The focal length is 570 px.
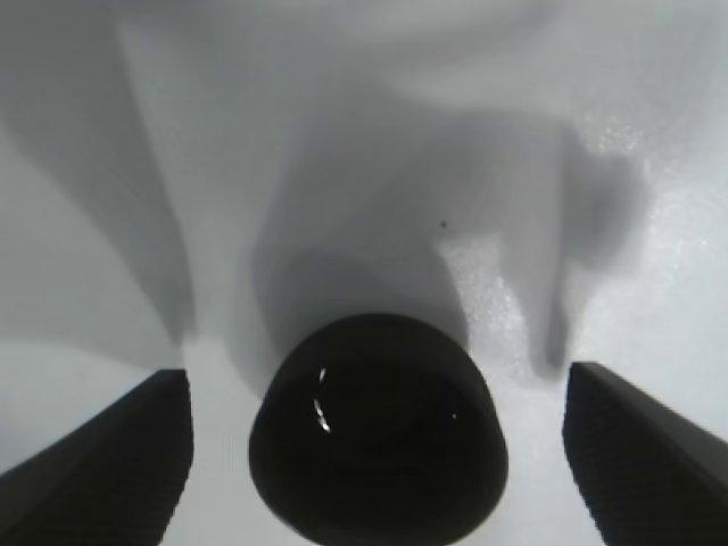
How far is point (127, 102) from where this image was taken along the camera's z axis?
0.129m

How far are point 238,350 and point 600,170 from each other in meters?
0.100

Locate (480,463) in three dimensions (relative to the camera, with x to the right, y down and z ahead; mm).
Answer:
(27, 49, 134)

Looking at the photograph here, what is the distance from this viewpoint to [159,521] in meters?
0.105

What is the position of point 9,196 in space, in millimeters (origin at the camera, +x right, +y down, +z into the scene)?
(-87, -14, 141)

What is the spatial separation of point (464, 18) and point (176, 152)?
7.1 centimetres

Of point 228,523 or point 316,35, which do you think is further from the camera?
point 228,523

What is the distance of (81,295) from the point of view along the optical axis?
0.150 meters

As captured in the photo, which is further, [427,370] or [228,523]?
[228,523]

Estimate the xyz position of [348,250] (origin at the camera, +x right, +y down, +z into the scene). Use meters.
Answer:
(-0.004, -0.001, 0.139)

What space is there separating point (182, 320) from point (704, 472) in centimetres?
12.0

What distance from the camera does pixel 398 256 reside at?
0.455 ft

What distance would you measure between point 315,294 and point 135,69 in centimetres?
6.6

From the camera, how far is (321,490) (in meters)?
0.134

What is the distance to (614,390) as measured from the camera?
102 mm

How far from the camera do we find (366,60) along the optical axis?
12.2 centimetres

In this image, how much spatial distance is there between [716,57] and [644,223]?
0.037m

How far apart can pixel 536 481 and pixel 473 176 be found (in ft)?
0.305

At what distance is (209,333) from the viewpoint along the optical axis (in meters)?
0.152

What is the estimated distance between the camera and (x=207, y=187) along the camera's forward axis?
0.445 ft

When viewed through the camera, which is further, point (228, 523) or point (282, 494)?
point (228, 523)
